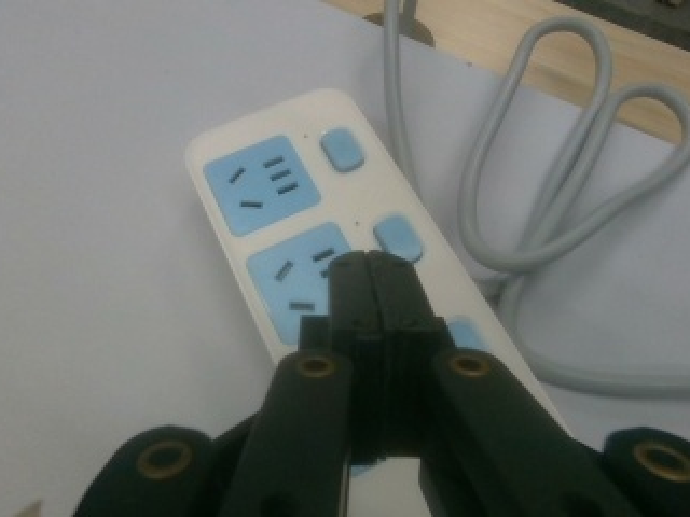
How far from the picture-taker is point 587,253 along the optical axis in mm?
203

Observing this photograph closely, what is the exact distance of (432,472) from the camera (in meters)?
0.074

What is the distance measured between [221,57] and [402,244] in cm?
15.0

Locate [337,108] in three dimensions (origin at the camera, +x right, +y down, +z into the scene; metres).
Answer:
(-0.003, -0.059, 0.184)

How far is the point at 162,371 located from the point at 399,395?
0.123 m

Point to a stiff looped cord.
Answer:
[559,171]

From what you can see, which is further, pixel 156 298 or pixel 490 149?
pixel 490 149

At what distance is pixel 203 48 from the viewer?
0.238 metres

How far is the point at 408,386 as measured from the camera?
79mm

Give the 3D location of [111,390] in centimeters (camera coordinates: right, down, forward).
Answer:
(-8.6, 4.9, 16.8)

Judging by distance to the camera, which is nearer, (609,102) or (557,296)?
(557,296)

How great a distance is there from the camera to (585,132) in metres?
0.224

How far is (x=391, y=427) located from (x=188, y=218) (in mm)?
148

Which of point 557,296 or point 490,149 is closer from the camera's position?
point 557,296

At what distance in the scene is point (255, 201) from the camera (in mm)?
169

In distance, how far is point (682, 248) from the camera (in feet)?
0.680

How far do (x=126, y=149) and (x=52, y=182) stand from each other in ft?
0.113

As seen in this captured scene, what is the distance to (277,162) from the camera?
175mm
